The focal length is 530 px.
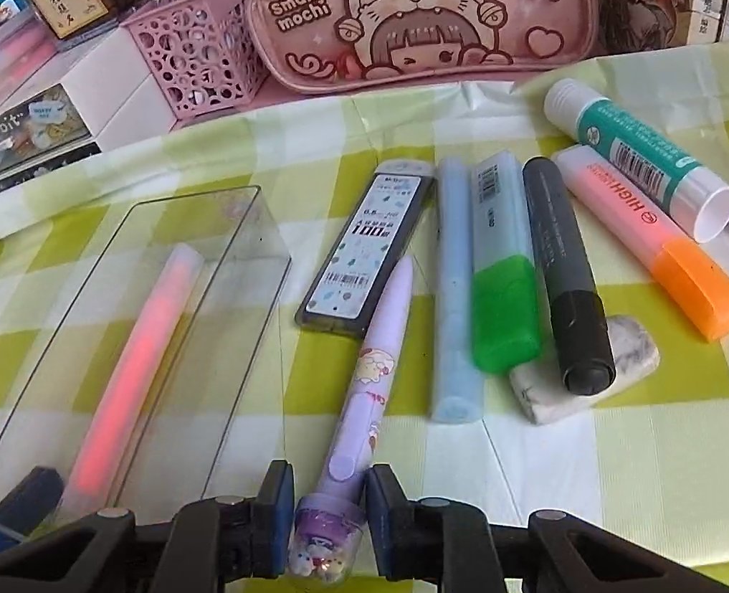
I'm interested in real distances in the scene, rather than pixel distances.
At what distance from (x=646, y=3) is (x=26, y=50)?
1.414 feet

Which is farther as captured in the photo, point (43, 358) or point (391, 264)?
point (43, 358)

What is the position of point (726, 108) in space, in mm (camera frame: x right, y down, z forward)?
(193, -105, 224)

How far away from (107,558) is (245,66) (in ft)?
1.266

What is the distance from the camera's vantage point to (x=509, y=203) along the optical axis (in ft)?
0.686

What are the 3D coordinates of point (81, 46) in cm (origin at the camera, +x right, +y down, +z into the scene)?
(-20.9, -19.7, 33.4)

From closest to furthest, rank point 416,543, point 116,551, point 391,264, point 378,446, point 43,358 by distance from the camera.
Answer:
point 116,551 → point 416,543 → point 378,446 → point 391,264 → point 43,358

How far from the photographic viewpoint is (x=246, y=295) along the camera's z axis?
0.785 ft

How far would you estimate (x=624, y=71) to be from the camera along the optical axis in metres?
0.242

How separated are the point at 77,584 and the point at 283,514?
5.5cm

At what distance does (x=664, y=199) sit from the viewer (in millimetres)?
200

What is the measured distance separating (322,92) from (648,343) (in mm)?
273

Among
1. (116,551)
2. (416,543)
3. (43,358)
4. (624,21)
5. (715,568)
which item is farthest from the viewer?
(624,21)

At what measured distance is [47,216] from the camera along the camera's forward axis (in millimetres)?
328

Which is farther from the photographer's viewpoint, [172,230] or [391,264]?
[172,230]

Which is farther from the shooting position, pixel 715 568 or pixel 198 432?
pixel 198 432

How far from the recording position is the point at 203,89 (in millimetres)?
379

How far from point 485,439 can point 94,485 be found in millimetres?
144

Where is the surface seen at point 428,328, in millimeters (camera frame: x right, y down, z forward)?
(24, 12, 203)

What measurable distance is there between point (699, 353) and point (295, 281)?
0.171 metres

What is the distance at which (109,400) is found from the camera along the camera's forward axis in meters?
0.196

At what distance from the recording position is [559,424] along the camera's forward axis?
163 mm

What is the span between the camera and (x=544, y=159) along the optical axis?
23.0 centimetres
